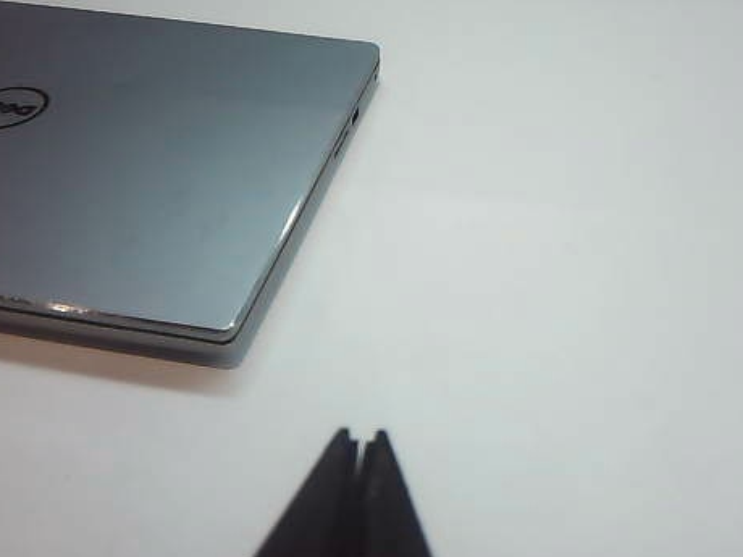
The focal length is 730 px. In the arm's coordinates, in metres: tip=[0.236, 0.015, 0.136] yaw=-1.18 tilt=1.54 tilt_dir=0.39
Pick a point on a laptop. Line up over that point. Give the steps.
Laptop: pixel (118, 170)
Where the gripper would land: below the picture
Offset right in the picture ≈ -0.128 m
Offset up in the picture ≈ 0.209 m
Picture right, in the arm's axes = (cos(yaw), sin(yaw)) = (cos(-1.18), sin(-1.18)) = (0.381, -0.925)
Picture up, in the arm's axes = (-sin(yaw), cos(yaw)) = (0.925, 0.381)
Move = offset right * picture right + offset up * picture up = -0.128 * (0.381, -0.925) + 0.209 * (0.925, 0.381) = (0.145, 0.198) m
Goal = tip + move = (0.236, 0.015) + (0.145, 0.198) = (0.381, 0.213) m
Distance to move = sqrt(0.145^2 + 0.198^2) = 0.245 m
Lined up to begin with (within 0.02 m)? 0.245 >= 0.02, so no
